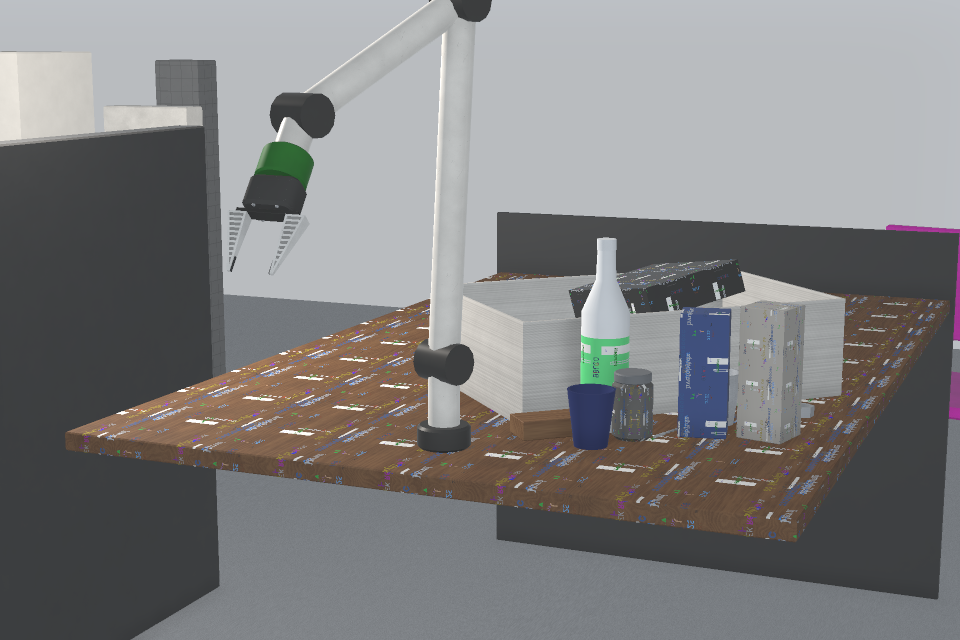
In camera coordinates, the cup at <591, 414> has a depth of 7.4 ft.
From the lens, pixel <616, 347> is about 7.7 ft away.
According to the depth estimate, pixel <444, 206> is 7.3 ft from the camera.
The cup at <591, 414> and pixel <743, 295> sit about 2.4 ft from each other.
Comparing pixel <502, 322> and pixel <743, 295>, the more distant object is pixel <743, 295>.
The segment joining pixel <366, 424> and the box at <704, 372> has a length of 1.8 ft.
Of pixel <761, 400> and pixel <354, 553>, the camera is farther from pixel <354, 553>.
